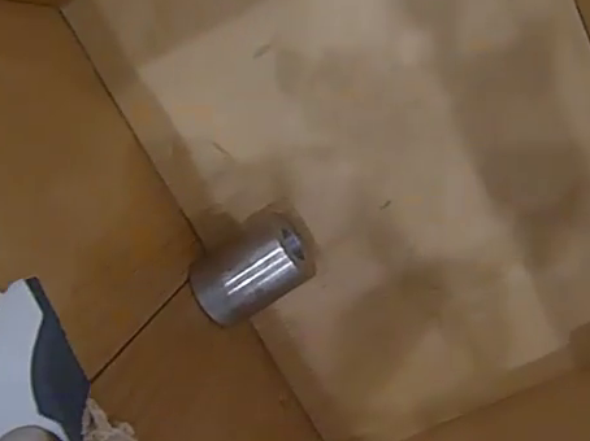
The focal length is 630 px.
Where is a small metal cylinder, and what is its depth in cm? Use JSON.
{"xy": [254, 280], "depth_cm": 30.1}
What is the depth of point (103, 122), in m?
0.292
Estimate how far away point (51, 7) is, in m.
0.292
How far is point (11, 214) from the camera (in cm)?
21.3
